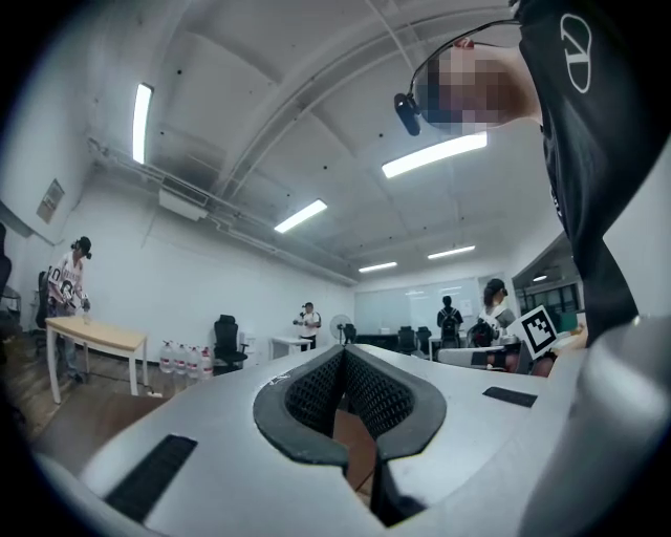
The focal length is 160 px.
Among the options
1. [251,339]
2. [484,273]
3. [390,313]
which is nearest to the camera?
[251,339]

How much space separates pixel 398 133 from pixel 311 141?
1.33 meters

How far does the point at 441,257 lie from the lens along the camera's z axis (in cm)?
491.2

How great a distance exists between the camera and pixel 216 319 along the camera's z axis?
8.746 ft

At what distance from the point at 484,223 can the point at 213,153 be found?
6375 mm

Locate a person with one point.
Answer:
(70,282)

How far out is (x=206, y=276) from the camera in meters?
2.67

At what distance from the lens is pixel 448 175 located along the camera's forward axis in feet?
8.26

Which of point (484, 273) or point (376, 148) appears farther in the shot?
point (484, 273)

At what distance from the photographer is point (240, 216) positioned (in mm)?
2570

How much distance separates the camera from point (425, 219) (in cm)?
394.2

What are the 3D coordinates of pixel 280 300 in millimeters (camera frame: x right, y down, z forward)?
(-1602, 860, 4013)

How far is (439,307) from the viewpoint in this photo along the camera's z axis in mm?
4442

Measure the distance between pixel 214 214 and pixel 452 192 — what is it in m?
4.98

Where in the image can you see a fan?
[343,329]

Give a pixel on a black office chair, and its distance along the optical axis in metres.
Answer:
(226, 341), 2.542 metres

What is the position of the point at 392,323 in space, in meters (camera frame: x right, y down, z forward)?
(1.777, 1.914, 5.168)

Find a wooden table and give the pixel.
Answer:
(99,337)

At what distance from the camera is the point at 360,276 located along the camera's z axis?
668.9 cm

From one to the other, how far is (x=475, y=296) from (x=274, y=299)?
5.69 meters

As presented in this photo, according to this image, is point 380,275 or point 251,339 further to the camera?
point 380,275
